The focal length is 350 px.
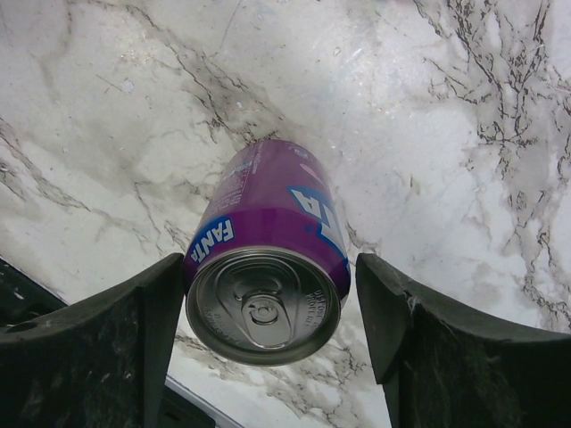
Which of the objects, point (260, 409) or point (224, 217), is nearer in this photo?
point (224, 217)

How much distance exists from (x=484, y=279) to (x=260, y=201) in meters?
0.209

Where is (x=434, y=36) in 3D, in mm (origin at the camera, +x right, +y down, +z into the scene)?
(78, -95, 184)

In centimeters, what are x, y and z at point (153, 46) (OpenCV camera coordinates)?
(-7.2, -9.1, 18.7)

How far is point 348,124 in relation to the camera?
0.675ft

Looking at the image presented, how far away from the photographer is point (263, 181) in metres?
0.143

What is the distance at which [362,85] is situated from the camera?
196 millimetres

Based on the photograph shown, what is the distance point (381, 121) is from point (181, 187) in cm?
12.9

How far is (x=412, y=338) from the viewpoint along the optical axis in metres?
0.088

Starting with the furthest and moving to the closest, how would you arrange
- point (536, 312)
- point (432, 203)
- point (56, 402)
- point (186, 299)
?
point (536, 312) > point (432, 203) > point (186, 299) > point (56, 402)

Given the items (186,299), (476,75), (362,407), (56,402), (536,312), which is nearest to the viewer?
(56,402)

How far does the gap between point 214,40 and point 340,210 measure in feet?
0.410

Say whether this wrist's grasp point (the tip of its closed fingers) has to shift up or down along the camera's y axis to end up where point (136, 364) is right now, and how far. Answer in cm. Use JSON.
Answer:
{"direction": "down", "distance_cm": 2.3}

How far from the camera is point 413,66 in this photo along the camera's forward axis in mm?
191

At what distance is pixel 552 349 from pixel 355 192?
0.603 feet

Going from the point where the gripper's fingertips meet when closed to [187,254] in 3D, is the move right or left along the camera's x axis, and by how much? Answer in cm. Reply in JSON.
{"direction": "left", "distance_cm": 2.9}

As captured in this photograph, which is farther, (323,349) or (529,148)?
(323,349)

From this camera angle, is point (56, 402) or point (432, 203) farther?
point (432, 203)

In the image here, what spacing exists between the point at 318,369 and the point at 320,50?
249mm

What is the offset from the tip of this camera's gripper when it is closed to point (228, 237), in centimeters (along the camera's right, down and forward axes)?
(-1.3, -1.1, -3.2)

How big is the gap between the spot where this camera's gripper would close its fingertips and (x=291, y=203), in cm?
3.2

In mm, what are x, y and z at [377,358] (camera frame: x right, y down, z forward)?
(31, 49, 119)

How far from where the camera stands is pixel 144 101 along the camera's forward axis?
20.0 centimetres

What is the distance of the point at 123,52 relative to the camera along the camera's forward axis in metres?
0.188

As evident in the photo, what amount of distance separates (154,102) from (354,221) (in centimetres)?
14.3

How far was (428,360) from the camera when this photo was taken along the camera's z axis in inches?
3.09

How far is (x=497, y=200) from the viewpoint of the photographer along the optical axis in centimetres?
22.8
